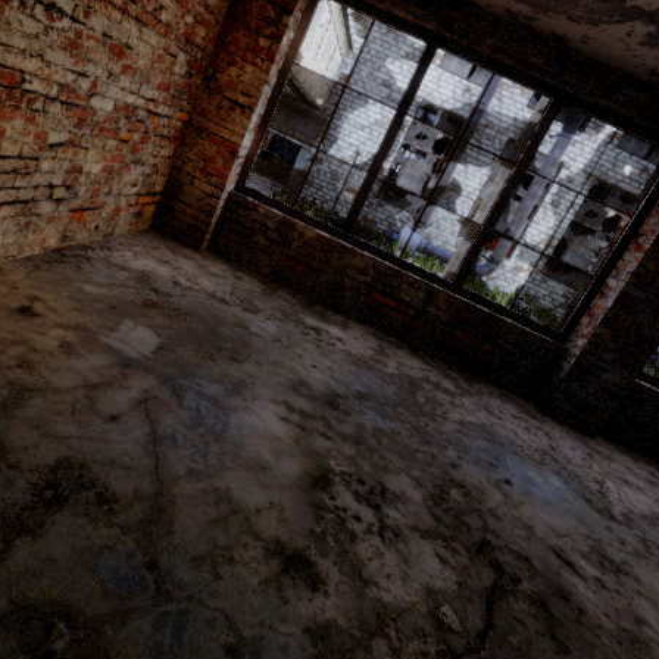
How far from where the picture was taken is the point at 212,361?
2991 mm

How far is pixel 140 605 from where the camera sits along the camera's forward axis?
4.94 feet

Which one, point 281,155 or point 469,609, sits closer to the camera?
point 469,609

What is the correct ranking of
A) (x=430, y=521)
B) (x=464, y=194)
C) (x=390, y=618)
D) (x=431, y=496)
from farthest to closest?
(x=464, y=194)
(x=431, y=496)
(x=430, y=521)
(x=390, y=618)

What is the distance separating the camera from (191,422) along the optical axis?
237 cm

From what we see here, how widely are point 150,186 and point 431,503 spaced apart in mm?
3664

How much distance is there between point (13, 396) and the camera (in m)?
1.97

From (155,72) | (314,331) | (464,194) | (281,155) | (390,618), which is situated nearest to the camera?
(390,618)

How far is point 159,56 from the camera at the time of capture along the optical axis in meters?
3.41

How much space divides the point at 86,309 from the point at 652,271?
4847mm

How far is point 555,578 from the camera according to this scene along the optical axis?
2647 millimetres

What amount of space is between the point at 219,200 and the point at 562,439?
4.05m

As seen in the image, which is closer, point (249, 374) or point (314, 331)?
point (249, 374)

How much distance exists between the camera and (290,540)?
2.02m

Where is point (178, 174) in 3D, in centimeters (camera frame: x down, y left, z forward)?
(-160, 155, 461)

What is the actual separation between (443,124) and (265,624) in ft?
139

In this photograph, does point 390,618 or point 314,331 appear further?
point 314,331

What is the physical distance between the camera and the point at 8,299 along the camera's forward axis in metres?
2.55

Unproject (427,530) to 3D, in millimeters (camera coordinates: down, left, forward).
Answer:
(986, -480, 2501)

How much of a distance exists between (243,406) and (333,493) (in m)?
0.69

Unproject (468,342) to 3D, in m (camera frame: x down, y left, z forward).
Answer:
(0.11, -1.46, 5.12)

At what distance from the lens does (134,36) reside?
9.84ft

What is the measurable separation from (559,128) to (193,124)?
22.3 m
